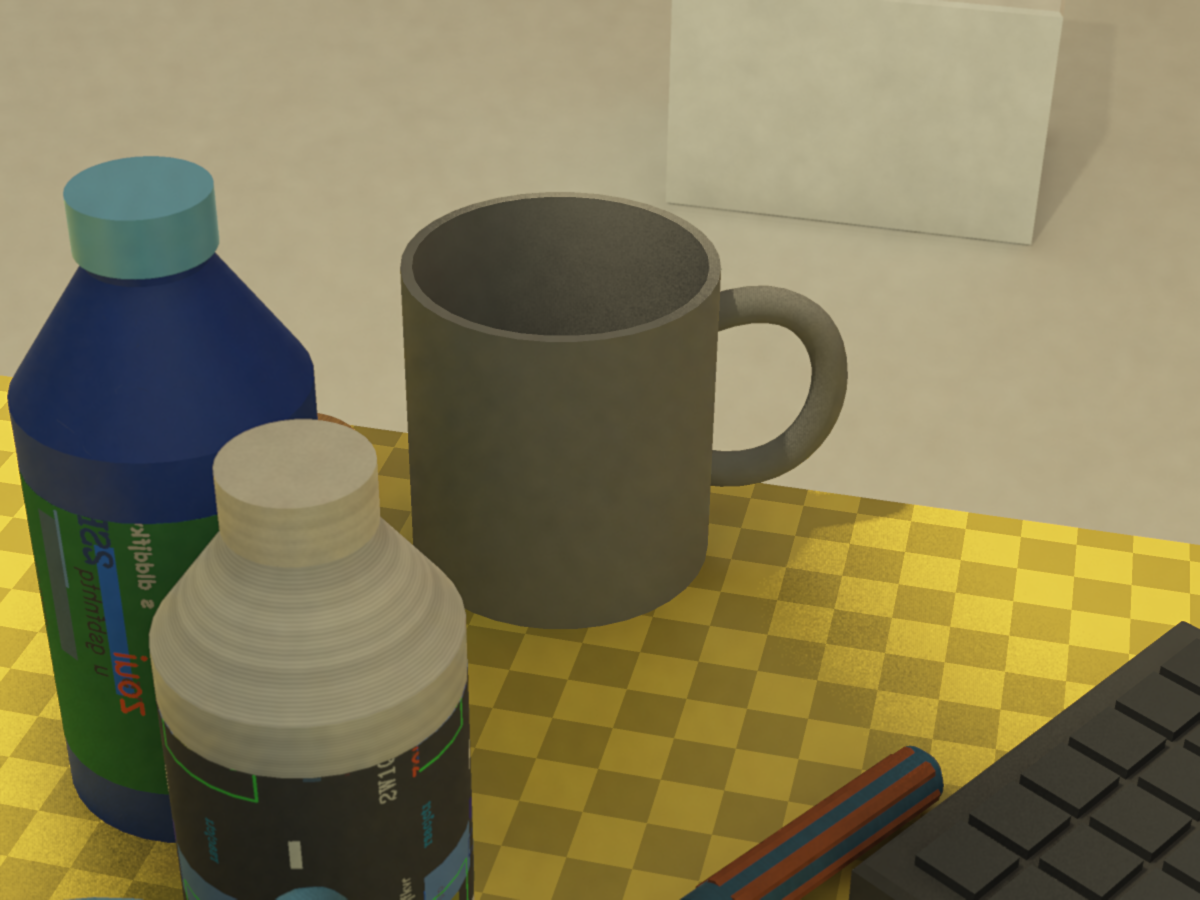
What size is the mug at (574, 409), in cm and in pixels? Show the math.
Physical size ≈ 11.8 cm
Edges: (407, 417), (844, 397)
Size in pixels = √((844 − 407)² + (417 − 397)²) = 437 px
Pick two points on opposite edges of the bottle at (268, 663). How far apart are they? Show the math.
Physical size ≈ 5.9 cm
Edges: (152, 667), (466, 657)
Size in pixels = √((466 − 152)² + (667 − 657)²) = 314 px
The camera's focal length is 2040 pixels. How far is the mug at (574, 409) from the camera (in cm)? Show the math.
Distance from the camera = focal length × physical size ÷ size in pixels = 2040 × 11.8 ÷ 437 = 55.1 cm
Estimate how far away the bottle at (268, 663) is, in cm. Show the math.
Distance from the camera = focal length × physical size ÷ size in pixels = 2040 × 5.9 ÷ 314 = 38.3 cm
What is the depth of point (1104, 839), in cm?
44.8
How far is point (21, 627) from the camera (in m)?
0.534
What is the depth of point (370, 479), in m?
0.374
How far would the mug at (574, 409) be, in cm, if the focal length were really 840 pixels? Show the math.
Distance from the camera = focal length × physical size ÷ size in pixels = 840 × 11.8 ÷ 437 = 22.7 cm
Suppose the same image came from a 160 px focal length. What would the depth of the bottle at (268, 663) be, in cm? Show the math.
Distance from the camera = focal length × physical size ÷ size in pixels = 160 × 5.9 ÷ 314 = 3.0 cm
